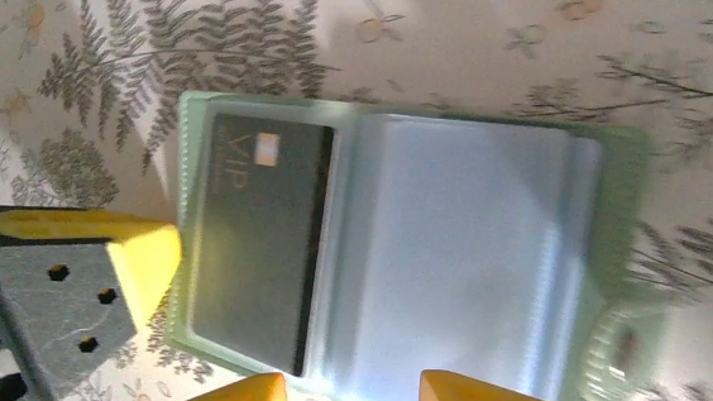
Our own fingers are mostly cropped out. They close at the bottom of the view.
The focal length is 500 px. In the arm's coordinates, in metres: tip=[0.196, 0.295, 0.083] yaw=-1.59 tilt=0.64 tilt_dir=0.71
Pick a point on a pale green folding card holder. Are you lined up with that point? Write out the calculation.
Pale green folding card holder: pixel (483, 248)
Spot straight below the gripper: (441, 331)
Offset right in the picture ≈ 0.013 m
Offset up in the picture ≈ 0.024 m
Picture right, in the arm's axes = (cos(yaw), sin(yaw)) = (cos(-1.59), sin(-1.59)) = (-0.019, -1.000)
Picture up, in the arm's axes = (-sin(yaw), cos(yaw)) = (1.000, -0.019)
Move = offset right * picture right + offset up * picture up = 0.013 * (-0.019, -1.000) + 0.024 * (1.000, -0.019) = (0.024, -0.013) m
Goal = tip + move = (0.196, 0.295) + (0.024, -0.013) = (0.220, 0.282) m
Length of the move = sqrt(0.024^2 + (-0.013)^2) = 0.027 m
Lined up (within 0.02 m)? 0.027 >= 0.02, so no
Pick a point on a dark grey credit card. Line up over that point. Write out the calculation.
Dark grey credit card: pixel (255, 242)
Spot straight below the gripper: (441, 331)
Offset right in the picture ≈ -0.066 m
Offset up in the picture ≈ 0.027 m
Picture right, in the arm's axes = (cos(yaw), sin(yaw)) = (cos(-1.59), sin(-1.59)) = (-0.019, -1.000)
Picture up, in the arm's axes = (-sin(yaw), cos(yaw)) = (1.000, -0.019)
Move = offset right * picture right + offset up * picture up = -0.066 * (-0.019, -1.000) + 0.027 * (1.000, -0.019) = (0.028, 0.065) m
Goal = tip + move = (0.196, 0.295) + (0.028, 0.065) = (0.224, 0.360) m
Length of the move = sqrt(0.028^2 + 0.065^2) = 0.071 m
Lined up before the move (within 0.02 m)? 0.071 >= 0.02, so no
